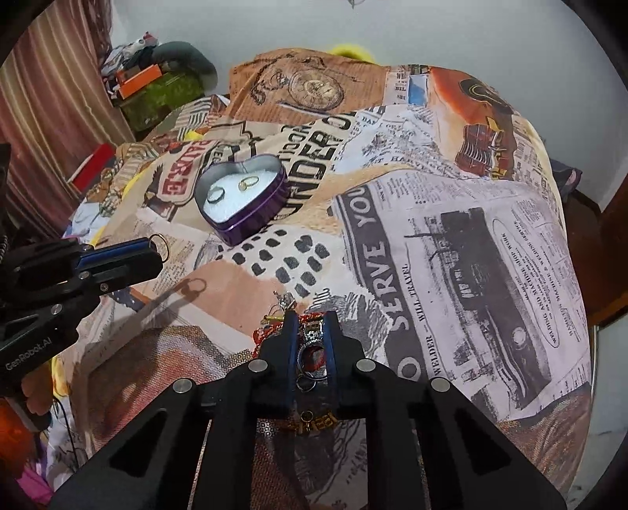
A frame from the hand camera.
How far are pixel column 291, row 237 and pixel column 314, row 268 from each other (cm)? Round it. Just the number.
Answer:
3
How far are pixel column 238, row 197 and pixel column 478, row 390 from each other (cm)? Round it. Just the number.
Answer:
26
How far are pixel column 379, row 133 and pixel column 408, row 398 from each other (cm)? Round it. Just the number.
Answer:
31
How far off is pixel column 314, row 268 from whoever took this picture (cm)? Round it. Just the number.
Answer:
16
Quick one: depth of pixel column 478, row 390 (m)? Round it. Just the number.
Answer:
0.10
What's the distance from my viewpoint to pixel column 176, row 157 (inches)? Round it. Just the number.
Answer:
12
